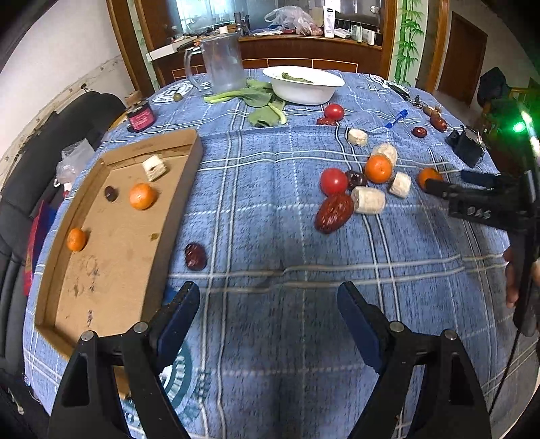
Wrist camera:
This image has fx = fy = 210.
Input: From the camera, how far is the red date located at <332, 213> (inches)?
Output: Depth: 7.1 inches.
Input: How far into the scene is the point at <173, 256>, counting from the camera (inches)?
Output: Around 7.4 inches.
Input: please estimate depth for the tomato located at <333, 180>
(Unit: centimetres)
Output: Somewhere near 19.6 centimetres.
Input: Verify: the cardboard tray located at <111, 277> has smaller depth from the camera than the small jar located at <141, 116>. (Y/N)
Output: Y
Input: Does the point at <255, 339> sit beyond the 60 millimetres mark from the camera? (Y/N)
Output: Y
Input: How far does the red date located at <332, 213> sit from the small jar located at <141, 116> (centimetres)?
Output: Roughly 41.7 centimetres in a straight line.
